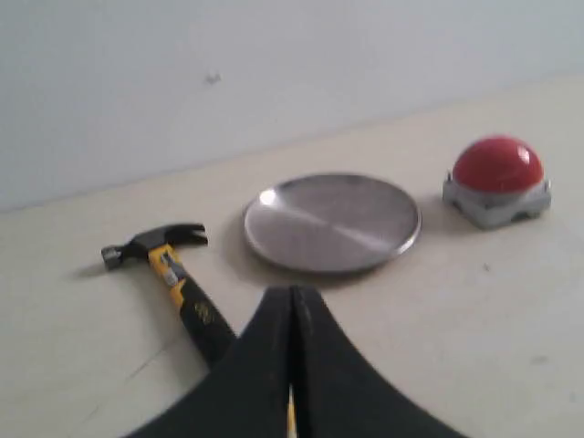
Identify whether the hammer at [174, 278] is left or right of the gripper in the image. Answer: Left.
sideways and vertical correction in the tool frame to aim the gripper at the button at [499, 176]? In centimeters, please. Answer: 21.7 centimeters to the right / 7.2 centimeters down.
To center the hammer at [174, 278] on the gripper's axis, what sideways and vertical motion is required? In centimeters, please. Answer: 11.2 centimeters to the left / 15.1 centimeters down.
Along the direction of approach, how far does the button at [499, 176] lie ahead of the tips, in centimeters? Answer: About 35.0 centimeters.
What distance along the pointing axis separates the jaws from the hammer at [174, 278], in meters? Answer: About 0.276 meters.
